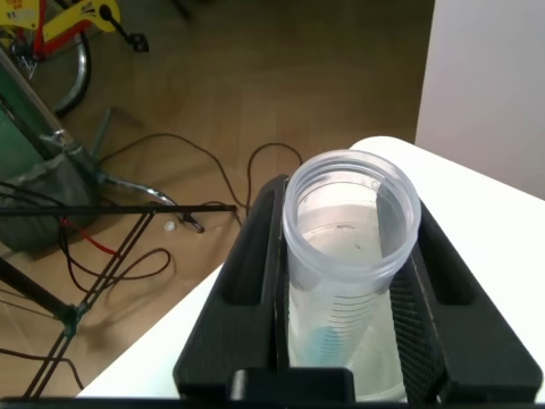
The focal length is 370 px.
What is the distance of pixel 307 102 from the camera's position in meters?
1.634

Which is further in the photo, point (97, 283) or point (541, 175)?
point (97, 283)

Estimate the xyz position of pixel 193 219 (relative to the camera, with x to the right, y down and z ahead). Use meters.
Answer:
(-0.257, 0.051, 1.232)

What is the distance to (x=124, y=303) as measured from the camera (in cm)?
113.2

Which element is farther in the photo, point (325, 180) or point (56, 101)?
point (56, 101)

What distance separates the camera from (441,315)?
0.241 feet

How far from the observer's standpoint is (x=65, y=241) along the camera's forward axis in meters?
0.999

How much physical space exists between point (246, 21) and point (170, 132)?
1.024 metres

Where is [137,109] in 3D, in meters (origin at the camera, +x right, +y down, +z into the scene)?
(-0.656, -0.466, 1.847)

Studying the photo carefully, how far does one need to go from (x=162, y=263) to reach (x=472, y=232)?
3.581ft

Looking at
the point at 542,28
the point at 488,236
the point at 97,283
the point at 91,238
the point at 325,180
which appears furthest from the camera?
the point at 91,238

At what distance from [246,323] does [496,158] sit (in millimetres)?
1102

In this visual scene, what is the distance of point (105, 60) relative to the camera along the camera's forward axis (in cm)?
221.0

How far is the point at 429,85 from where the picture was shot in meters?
0.914

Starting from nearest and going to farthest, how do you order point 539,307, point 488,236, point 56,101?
point 539,307
point 488,236
point 56,101

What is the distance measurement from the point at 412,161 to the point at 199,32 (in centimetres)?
229.1

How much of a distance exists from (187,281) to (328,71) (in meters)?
1.203

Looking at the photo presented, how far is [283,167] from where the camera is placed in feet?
4.604

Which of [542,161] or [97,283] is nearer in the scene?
[542,161]

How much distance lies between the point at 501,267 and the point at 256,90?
167.7cm

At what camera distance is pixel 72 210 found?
35.05 inches

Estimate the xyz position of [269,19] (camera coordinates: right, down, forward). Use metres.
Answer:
(-0.014, -1.115, 2.211)

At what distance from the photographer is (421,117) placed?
99.6 centimetres
